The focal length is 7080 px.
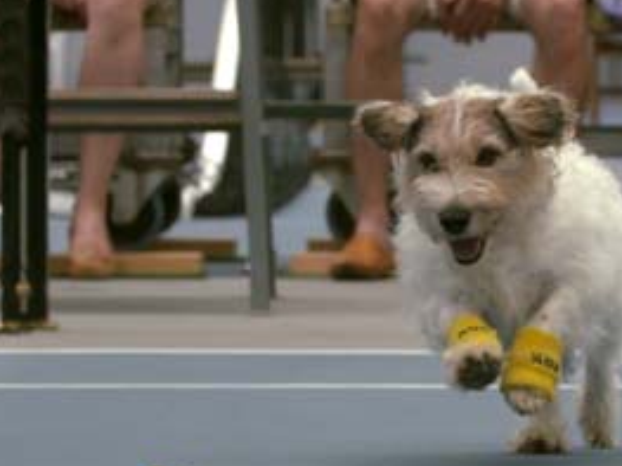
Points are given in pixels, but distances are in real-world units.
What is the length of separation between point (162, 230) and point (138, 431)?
10.7 metres

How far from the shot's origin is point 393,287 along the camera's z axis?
2046 centimetres

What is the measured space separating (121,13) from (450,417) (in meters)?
7.04

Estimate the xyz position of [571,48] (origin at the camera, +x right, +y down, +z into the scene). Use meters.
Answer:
(0.76, -0.54, 20.61)

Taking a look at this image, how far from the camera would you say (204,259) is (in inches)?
910

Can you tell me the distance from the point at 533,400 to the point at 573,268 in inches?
23.3

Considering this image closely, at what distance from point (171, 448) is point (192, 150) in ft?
37.6

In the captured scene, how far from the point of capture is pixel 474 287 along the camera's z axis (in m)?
12.3

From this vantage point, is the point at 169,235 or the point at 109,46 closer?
the point at 109,46

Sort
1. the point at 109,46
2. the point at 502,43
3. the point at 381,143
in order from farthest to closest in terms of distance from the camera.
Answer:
the point at 502,43
the point at 109,46
the point at 381,143

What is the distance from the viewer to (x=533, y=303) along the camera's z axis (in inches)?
485

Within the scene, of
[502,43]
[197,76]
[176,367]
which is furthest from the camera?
[502,43]

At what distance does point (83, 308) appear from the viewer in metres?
19.1

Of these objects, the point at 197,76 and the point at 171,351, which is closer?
the point at 171,351

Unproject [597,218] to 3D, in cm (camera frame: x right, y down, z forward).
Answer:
(50, -2, 1235)

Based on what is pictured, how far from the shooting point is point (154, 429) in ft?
42.9

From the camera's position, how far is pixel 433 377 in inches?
599

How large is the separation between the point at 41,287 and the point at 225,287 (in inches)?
140

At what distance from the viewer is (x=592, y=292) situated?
40.1 feet

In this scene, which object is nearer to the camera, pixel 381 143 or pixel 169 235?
pixel 381 143

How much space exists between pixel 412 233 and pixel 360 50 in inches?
329

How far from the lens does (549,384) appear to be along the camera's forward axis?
11.7m

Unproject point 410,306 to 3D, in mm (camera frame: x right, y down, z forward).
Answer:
(174, 129, 12425)
